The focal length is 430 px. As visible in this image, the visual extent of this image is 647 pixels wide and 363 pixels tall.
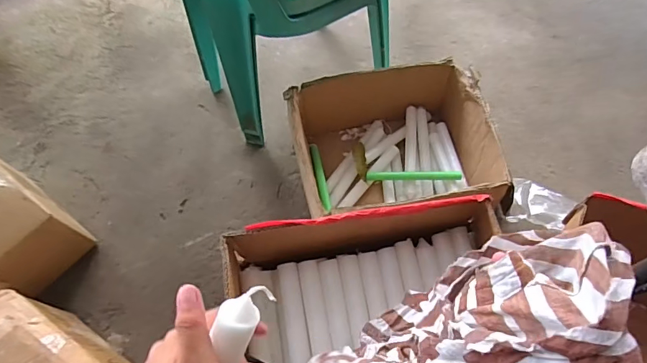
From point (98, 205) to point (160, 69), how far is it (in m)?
0.472

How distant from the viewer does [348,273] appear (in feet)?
2.074

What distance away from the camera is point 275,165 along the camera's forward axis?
1.228 metres

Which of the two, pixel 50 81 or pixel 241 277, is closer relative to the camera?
pixel 241 277

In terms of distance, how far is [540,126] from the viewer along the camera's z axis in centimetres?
126.6

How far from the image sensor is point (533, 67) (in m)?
1.349

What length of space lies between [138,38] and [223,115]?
0.411 meters

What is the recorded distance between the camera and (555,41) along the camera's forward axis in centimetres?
137.7

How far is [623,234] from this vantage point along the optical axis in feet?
2.236

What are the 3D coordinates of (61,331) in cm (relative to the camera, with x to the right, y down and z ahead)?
(-47.7, 28.2, 85.8)

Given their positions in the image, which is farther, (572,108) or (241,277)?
(572,108)

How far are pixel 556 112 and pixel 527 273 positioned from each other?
3.733 feet

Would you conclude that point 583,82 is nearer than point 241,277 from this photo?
No

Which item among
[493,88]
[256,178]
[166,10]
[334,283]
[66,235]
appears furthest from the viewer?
[166,10]

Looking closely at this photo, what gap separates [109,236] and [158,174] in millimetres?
198

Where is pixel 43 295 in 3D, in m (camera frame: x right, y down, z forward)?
(-0.623, 0.262, 1.060)

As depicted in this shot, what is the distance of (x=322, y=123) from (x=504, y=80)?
62.4 centimetres

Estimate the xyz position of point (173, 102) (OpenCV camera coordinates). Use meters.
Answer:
(-0.423, -0.223, 1.351)

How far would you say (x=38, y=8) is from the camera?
154.7 centimetres

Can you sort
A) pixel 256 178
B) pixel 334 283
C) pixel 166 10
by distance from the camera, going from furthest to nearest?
pixel 166 10, pixel 256 178, pixel 334 283

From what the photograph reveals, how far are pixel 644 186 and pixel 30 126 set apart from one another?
1447mm

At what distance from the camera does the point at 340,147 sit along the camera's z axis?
1.207 m

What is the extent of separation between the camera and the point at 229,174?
1.220 meters
